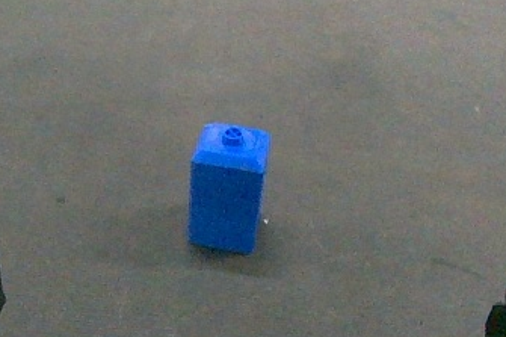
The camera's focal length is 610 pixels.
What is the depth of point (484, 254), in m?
0.415
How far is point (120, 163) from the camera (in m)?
0.492
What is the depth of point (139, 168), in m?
0.488
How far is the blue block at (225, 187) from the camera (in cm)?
41.3
